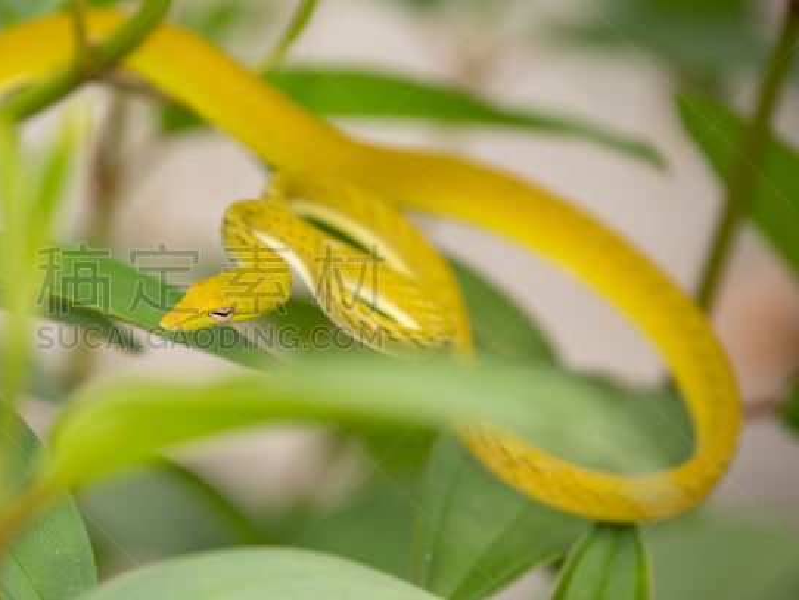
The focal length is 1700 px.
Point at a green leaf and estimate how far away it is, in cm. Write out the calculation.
Position in the image: (335, 400)
Edge pixels: (56, 426), (600, 395)
Apparent span = √((600 − 56)² + (426 − 395)²) = 545 px
Actual span ≈ 12.0 cm
Depth = focal length × actual span / apparent span = 1700 × 12.0 / 545 = 37.4 cm
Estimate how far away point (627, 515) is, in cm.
54.7
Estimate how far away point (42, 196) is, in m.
0.40
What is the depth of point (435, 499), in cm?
55.4
